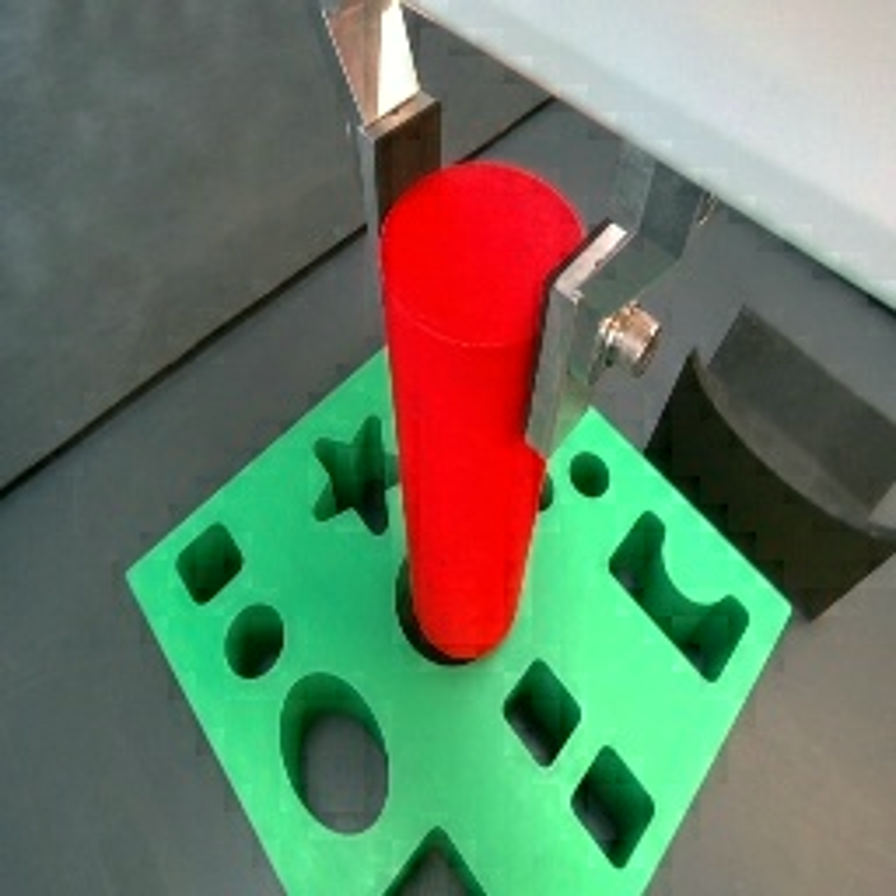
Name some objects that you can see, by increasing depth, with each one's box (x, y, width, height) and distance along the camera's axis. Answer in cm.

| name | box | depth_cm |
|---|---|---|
| green shape sorter board | [130, 354, 658, 542] | 22.8 |
| black curved block | [644, 312, 252, 308] | 35.4 |

